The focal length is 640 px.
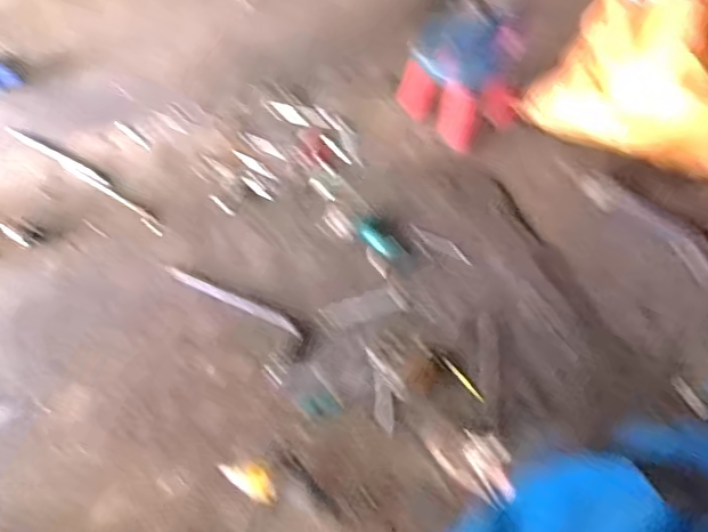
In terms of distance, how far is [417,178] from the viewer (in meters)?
2.119

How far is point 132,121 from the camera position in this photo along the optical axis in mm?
2270

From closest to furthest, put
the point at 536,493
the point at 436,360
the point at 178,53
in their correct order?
1. the point at 536,493
2. the point at 436,360
3. the point at 178,53

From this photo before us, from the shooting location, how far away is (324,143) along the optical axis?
7.181 ft

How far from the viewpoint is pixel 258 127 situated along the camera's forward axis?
2252 mm

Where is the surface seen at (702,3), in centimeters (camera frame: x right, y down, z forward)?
(92.3, -70.2, 188.3)

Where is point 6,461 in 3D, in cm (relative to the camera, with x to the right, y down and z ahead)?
(-81.8, 46.0, 138.8)

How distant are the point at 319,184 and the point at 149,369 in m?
0.869

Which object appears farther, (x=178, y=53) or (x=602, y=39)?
(x=178, y=53)

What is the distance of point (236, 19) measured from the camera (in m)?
2.522

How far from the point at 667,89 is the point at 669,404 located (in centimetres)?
99.4

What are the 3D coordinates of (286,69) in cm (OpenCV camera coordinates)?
(-25.9, -73.8, 239.6)

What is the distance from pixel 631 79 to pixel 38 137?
6.464 feet

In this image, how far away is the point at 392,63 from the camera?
2.460 m

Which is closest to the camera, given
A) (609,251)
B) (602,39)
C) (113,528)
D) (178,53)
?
(113,528)

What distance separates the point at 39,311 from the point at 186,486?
26.85 inches

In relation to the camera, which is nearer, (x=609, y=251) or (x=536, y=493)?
(x=536, y=493)

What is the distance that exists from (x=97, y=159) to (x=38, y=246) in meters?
0.437

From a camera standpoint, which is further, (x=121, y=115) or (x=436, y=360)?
(x=121, y=115)

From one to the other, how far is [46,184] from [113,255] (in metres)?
0.458

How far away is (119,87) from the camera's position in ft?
7.488

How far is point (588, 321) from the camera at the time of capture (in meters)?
1.728

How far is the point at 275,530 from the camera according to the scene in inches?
52.05
